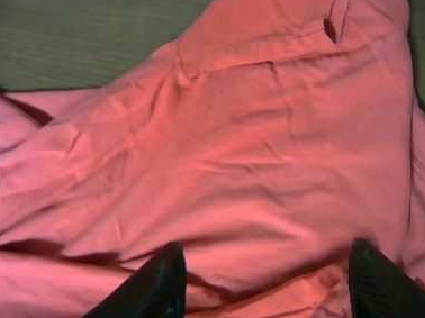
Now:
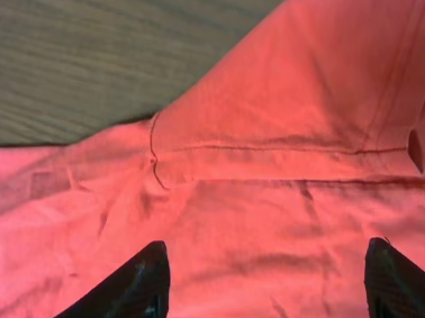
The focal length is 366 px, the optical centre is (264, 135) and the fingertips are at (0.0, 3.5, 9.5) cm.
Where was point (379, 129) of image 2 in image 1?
[309, 21]
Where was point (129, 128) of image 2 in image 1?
[164, 47]
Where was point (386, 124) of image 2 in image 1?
[312, 17]
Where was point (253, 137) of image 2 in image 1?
[238, 39]
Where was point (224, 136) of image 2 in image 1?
[221, 41]
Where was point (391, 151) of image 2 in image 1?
[315, 32]
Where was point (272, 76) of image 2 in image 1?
[246, 4]
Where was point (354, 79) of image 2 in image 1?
out of view
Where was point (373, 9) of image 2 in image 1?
out of view
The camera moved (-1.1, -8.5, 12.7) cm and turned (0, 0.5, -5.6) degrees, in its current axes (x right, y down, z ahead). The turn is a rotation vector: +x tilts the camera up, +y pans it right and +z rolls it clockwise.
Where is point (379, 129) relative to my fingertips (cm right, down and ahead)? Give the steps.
In image 1: (309, 21)
Lens distortion: small
Without the rotation = (309, 21) rotated by (0, -0.5, 5.6) degrees = (317, 26)
Shift in y = 26 - 129 = -103 px
Pixels from centre = 26 - 135 = -109 px
Depth = (focal length · move down - pixels from centre · move ahead) / shift = (366 · (-8.5) - (-109) · 12.7) / (-103) = (-3111 - (-1384.3)) / (-103) = -1726.7 / (-103) = 16.8 cm
Right of the camera = (x - centre x) · depth / focal length = (379 - 264) · 16.8 / 366 = 5.3 cm
Down from the camera = (y - centre y) · depth / focal length = (129 - 135) · 16.8 / 366 = -0.3 cm
Offset = (right, down, depth) - fingertips = (5.3, -0.3, 16.8) - (0.0, 3.5, 9.5) = (5.3, -3.8, 7.3) cm
Between the fingers? no
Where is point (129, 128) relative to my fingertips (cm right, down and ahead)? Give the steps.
In image 1: (164, 47)
Lens distortion: small
Without the rotation = (164, 47) rotated by (0, -0.5, 5.6) degrees = (170, 37)
Shift in y = 37 - 128 = -91 px
Pixels from centre = 37 - 135 = -98 px
Depth = (focal length · move down - pixels from centre · move ahead) / shift = (366 · (-8.5) - (-98) · 12.7) / (-91) = (-3111 - (-1244.6)) / (-91) = -1866.4 / (-91) = 20.5 cm
Right of the camera = (x - centre x) · depth / focal length = (129 - 264) · 20.5 / 366 = -7.6 cm
Down from the camera = (y - centre y) · depth / focal length = (128 - 135) · 20.5 / 366 = -0.4 cm
Offset = (right, down, depth) - fingertips = (-7.6, -0.4, 20.5) - (0.0, 3.5, 9.5) = (-7.6, -3.9, 11.0) cm
Between the fingers? no
